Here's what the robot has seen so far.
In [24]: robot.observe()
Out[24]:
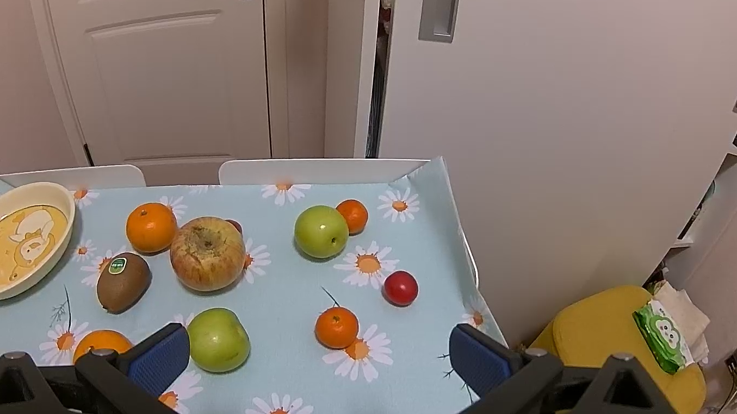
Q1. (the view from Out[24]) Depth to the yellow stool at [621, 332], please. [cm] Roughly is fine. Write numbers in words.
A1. seventy centimetres

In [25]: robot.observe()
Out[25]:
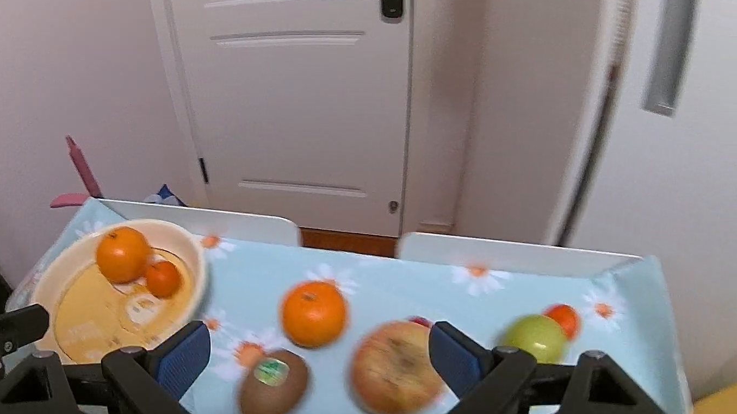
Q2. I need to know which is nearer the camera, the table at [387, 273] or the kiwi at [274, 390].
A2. the kiwi

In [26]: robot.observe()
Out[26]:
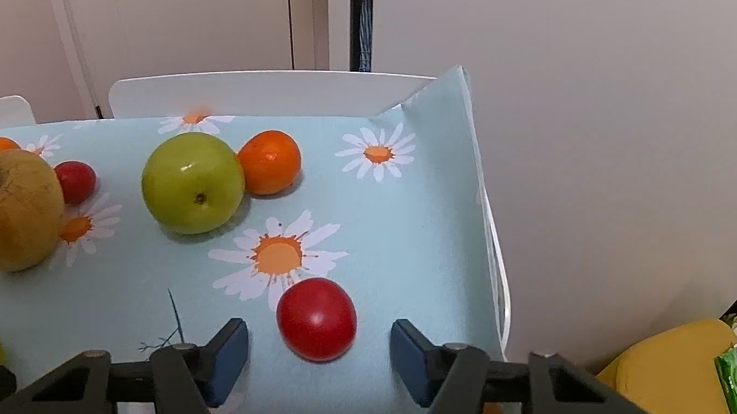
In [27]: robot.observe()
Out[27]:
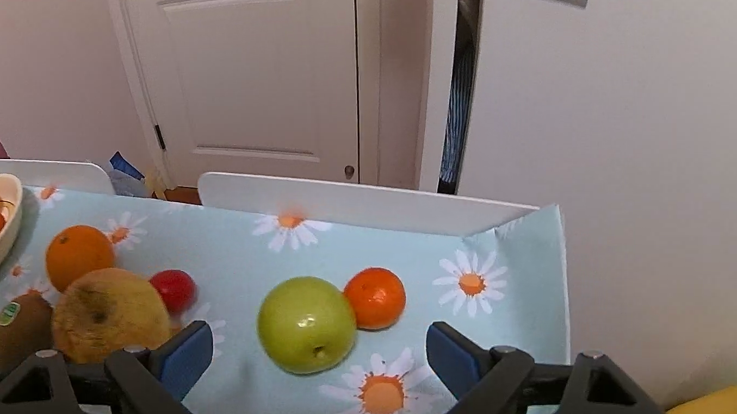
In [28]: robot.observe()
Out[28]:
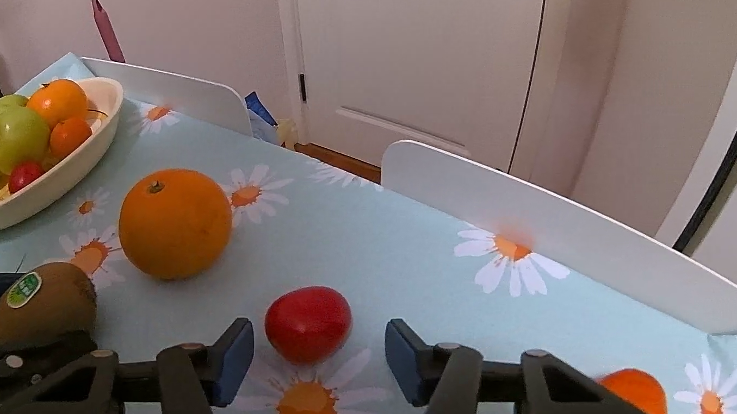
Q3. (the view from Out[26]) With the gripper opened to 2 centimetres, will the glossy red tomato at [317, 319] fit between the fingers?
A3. nope

